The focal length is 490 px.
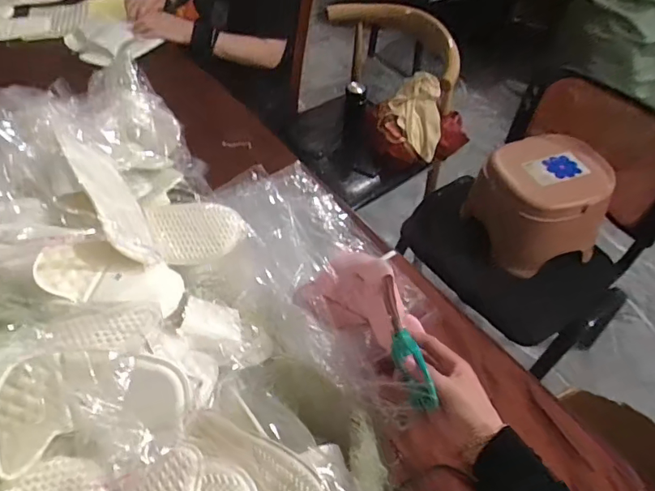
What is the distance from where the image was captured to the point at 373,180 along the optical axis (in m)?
1.444

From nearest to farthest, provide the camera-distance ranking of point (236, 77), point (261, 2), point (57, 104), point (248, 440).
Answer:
1. point (248, 440)
2. point (57, 104)
3. point (261, 2)
4. point (236, 77)

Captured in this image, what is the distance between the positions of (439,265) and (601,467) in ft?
3.265

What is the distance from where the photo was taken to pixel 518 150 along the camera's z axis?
1.155 metres

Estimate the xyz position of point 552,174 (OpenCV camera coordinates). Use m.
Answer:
(0.522, -0.165, 1.144)

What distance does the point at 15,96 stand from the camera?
77.0cm

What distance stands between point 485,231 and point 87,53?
3.474ft

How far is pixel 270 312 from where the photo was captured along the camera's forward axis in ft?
2.322

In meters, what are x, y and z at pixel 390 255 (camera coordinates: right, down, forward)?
(0.103, 0.017, 0.811)

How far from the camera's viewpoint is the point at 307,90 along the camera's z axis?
263.1 cm

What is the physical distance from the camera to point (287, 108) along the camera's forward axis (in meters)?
1.544

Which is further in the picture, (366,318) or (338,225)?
(338,225)

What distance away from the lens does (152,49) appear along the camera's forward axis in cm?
123.3

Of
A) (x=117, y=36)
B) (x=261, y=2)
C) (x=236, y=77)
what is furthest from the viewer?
(x=236, y=77)

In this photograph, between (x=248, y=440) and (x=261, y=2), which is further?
(x=261, y=2)

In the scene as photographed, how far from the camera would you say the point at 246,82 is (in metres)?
1.512

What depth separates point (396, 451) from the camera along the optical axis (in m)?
0.613

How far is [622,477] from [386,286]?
1.206 ft

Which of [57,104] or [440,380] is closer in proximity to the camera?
[440,380]

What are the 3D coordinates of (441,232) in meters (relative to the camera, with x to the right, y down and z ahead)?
(0.344, -0.040, 1.486)

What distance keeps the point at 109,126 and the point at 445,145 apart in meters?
0.959

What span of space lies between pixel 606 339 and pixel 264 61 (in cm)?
130.6

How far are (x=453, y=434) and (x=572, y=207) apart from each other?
0.827m
